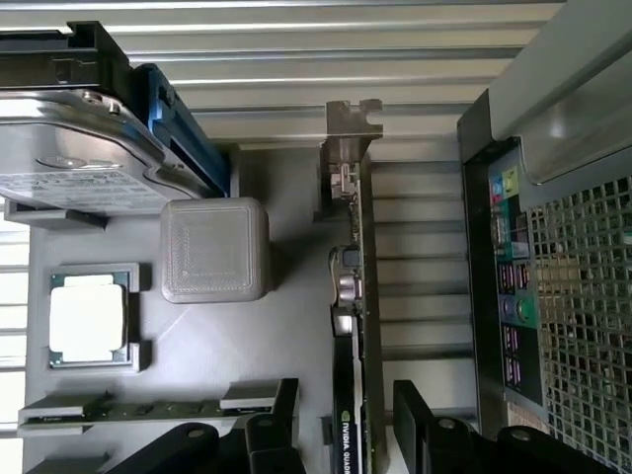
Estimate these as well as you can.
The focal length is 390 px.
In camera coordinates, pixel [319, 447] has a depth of 23 centimeters.
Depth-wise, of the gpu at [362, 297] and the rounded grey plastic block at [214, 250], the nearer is the rounded grey plastic block.
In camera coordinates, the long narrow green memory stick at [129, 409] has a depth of 22 centimeters.
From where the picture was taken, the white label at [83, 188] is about 17 centimeters away.
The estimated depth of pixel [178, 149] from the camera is 15 centimeters.
